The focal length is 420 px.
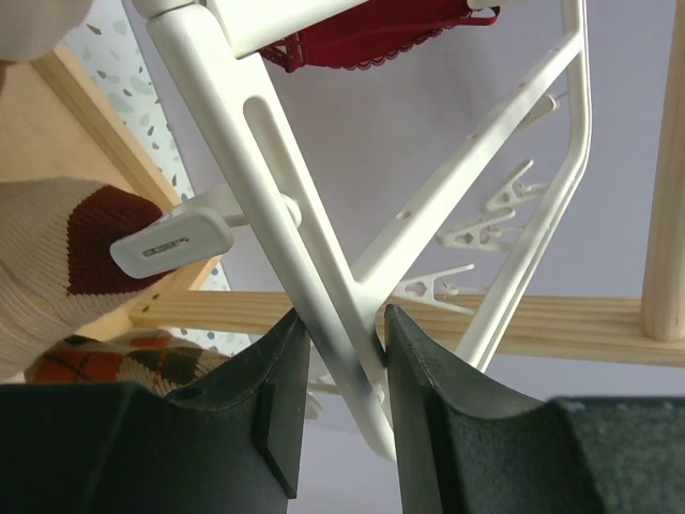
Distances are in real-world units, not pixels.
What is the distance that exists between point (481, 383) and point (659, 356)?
26.3 cm

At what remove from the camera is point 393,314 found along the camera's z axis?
0.130m

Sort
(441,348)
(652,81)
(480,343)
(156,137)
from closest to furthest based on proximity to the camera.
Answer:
(441,348) < (480,343) < (652,81) < (156,137)

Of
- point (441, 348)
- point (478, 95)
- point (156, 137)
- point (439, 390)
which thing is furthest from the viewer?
point (156, 137)

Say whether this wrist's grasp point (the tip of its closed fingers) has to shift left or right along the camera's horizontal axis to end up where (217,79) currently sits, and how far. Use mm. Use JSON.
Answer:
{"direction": "left", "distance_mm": 26}

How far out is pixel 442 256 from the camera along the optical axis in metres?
0.523

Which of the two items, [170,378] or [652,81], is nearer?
[170,378]

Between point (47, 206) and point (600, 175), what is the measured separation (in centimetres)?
45.2

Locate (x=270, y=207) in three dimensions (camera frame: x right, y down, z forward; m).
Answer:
(-0.020, -0.014, 0.102)

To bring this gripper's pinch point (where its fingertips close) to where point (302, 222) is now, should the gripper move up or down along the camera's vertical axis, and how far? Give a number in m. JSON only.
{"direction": "up", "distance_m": 0.029}

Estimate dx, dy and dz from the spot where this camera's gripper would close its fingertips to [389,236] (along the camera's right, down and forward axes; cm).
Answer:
(1.5, -2.8, 0.0)

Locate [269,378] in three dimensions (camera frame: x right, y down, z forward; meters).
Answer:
(-0.016, 0.023, 0.083)

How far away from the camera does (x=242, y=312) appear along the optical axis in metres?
0.453

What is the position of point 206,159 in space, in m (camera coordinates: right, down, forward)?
(-0.209, -0.151, 0.606)

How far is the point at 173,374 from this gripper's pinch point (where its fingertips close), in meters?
0.079

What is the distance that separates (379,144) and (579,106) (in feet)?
0.766

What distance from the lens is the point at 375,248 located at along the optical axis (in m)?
0.146

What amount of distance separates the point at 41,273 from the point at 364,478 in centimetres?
62.0

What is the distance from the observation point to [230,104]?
8.9cm

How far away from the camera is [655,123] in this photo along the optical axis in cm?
38.2

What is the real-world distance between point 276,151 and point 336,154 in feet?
1.390

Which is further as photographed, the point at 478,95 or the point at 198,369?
the point at 478,95

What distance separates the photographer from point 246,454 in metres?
0.060

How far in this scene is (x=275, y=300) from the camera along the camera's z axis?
0.443 meters

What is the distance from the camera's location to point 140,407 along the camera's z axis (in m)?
0.036

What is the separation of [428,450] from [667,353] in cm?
28.2

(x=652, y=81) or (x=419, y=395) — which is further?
(x=652, y=81)
